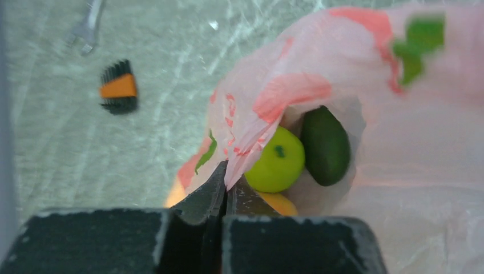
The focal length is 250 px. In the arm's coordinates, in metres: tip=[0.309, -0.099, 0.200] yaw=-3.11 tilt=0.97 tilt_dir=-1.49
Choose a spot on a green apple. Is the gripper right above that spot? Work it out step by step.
Green apple: pixel (274, 172)
Spot straight below the gripper: (247, 162)
Gap right in the picture ~ 0.032 m
Gap up in the picture ~ -0.008 m
Picture right, in the arm's axes = (cos(yaw), sin(yaw)) = (cos(-3.11), sin(-3.11)) = (-1.000, -0.032)
Picture up, in the arm's axes = (-sin(yaw), cos(yaw)) = (0.032, -1.000)
Move = gap right * picture right + gap up * picture up = 0.032 * (-1.000, -0.032) + (-0.008) * (0.032, -1.000) = (-0.032, 0.007) m
New position = tip + move = (0.309, -0.099) + (-0.032, 0.007) = (0.277, -0.092) m
Distance to move = sqrt((-0.032)**2 + 0.007**2) = 0.033 m
Lined up (within 0.02 m)? 0.033 >= 0.02, so no
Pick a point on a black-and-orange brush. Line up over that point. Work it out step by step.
Black-and-orange brush: pixel (118, 91)
Spot straight below the gripper: (247, 162)
Gap right in the picture ~ -0.181 m
Gap up in the picture ~ 0.098 m
Picture right, in the arm's axes = (cos(yaw), sin(yaw)) = (cos(-3.11), sin(-3.11)) = (-1.000, -0.032)
Picture up, in the arm's axes = (-sin(yaw), cos(yaw)) = (0.032, -1.000)
Move = gap right * picture right + gap up * picture up = -0.181 * (-1.000, -0.032) + 0.098 * (0.032, -1.000) = (0.184, -0.092) m
New position = tip + move = (0.309, -0.099) + (0.184, -0.092) = (0.493, -0.191) m
Distance to move = sqrt(0.184**2 + (-0.092)**2) = 0.206 m
Lined up before moving (within 0.02 m)? 0.206 >= 0.02, so no
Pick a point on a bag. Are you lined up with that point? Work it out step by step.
Bag: pixel (410, 188)
Spot straight below the gripper: (247, 162)
Gap right in the picture ~ 0.184 m
Gap up in the picture ~ -0.026 m
Picture right, in the arm's axes = (cos(yaw), sin(yaw)) = (cos(-3.11), sin(-3.11)) = (-1.000, -0.032)
Picture up, in the arm's axes = (-sin(yaw), cos(yaw)) = (0.032, -1.000)
Move = gap right * picture right + gap up * picture up = 0.184 * (-1.000, -0.032) + (-0.026) * (0.032, -1.000) = (-0.185, 0.020) m
New position = tip + move = (0.309, -0.099) + (-0.185, 0.020) = (0.124, -0.079) m
Distance to move = sqrt((-0.185)**2 + 0.020**2) = 0.186 m
Lined up (within 0.02 m)? 0.186 >= 0.02, so no
